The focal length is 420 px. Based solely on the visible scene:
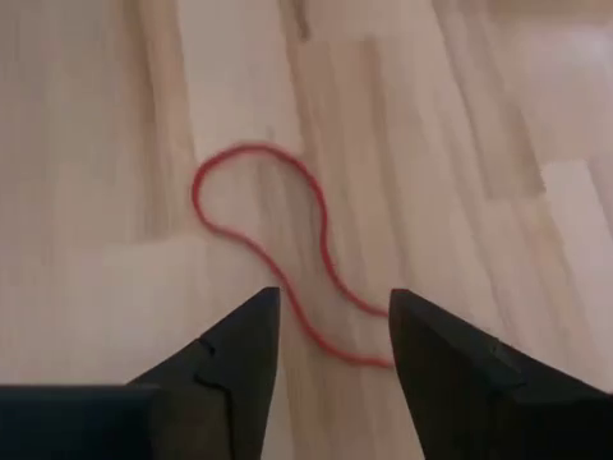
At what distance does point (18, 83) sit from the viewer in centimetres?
15.7

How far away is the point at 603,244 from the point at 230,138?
0.156 metres

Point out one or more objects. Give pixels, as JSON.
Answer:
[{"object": "red rubber band", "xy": [280, 249]}]

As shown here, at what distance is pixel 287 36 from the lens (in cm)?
17.6

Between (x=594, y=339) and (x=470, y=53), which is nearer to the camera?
(x=594, y=339)

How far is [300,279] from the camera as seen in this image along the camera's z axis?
5.92 inches

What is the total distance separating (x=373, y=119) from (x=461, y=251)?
0.063 metres

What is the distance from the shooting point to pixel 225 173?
0.516ft

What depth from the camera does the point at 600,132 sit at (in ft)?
0.593

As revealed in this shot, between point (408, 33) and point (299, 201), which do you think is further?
point (408, 33)

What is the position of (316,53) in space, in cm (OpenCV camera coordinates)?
(0.4, -7.5, 17.5)

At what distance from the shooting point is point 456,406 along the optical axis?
0.229 ft

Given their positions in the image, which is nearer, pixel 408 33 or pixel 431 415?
pixel 431 415

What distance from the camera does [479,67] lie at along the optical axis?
182mm

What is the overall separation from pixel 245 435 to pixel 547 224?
150 millimetres

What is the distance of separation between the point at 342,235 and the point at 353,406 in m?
0.061

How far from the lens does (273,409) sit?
13.8cm

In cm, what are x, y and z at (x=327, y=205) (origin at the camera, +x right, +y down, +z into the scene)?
(0.8, -0.9, 15.8)
